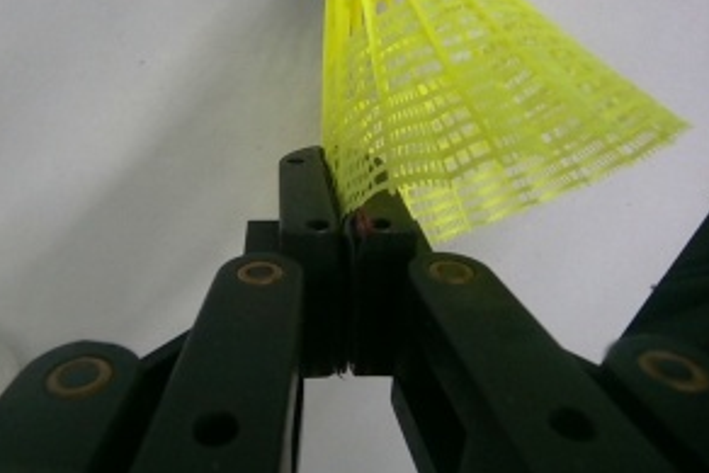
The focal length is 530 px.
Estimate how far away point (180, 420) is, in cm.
5.4
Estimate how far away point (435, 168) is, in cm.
9.2
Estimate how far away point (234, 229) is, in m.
0.134
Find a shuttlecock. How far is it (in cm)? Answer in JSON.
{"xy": [464, 105], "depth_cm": 8.9}
